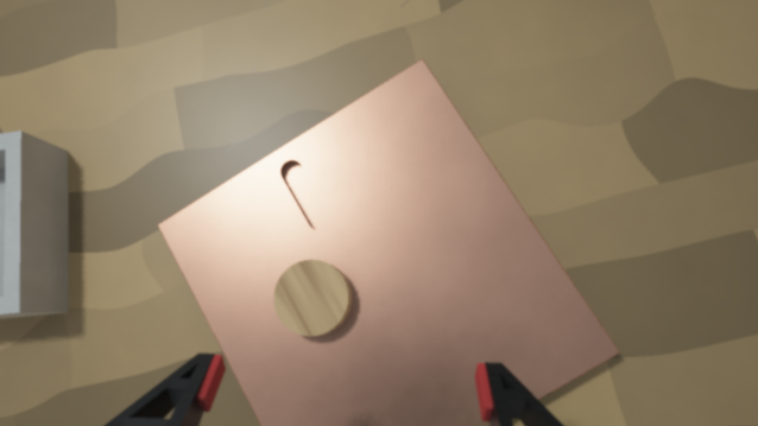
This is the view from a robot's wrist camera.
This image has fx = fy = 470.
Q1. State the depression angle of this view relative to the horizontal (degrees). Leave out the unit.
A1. 76

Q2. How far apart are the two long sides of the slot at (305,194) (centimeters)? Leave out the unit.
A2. 1.1

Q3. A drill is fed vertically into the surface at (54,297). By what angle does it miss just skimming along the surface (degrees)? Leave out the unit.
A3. 0

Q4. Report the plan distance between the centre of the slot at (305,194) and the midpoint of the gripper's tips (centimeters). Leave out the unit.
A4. 7.4

